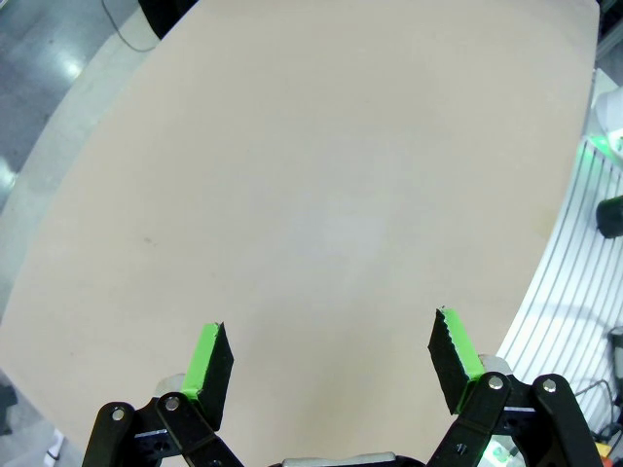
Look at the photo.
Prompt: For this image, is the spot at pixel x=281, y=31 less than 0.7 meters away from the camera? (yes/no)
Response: Yes.

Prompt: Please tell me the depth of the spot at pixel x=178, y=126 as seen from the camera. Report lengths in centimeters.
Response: Around 41.3 centimeters.

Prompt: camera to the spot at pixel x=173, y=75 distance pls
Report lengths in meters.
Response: Around 0.424 meters.

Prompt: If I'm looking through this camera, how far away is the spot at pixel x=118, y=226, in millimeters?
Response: Around 397 millimeters.

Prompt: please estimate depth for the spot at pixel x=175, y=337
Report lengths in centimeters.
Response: Around 38.1 centimeters.

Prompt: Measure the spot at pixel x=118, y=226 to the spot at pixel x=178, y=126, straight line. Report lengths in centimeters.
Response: Around 14.7 centimeters.

